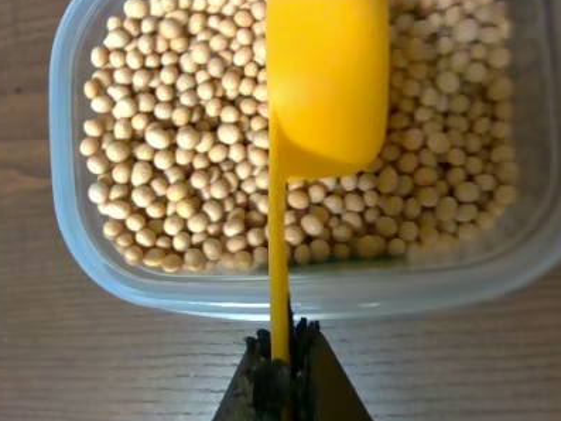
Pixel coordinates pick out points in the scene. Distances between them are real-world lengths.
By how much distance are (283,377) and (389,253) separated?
0.258 ft

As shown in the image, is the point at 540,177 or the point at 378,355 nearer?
the point at 540,177

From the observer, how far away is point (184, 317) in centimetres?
21.5

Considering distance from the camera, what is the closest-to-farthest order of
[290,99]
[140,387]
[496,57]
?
[290,99] < [496,57] < [140,387]

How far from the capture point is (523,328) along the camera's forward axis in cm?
18.2

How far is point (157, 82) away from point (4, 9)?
15.0 centimetres

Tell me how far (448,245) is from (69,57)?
0.14 meters

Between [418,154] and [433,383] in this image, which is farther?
[433,383]

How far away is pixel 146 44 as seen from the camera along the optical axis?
0.519ft

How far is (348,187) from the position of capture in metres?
0.15

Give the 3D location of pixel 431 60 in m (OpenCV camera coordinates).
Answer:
(0.050, -0.049, 0.151)

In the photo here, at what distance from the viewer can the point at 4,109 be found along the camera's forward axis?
242 mm

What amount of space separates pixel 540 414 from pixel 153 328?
0.17 m

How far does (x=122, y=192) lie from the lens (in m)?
0.16

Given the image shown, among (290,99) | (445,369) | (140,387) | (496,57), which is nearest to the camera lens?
(290,99)

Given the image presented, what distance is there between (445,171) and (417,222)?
2.0 cm

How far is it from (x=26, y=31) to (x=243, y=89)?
0.513 ft

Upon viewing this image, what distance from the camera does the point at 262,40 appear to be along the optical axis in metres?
0.16

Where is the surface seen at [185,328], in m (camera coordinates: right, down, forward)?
(-0.044, 0.055, 0.214)

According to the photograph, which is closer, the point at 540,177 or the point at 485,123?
the point at 540,177

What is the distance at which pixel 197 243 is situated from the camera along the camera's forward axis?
15.2 cm

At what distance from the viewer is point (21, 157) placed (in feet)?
0.78

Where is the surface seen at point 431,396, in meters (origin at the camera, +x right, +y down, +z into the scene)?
(0.062, 0.076, 0.188)
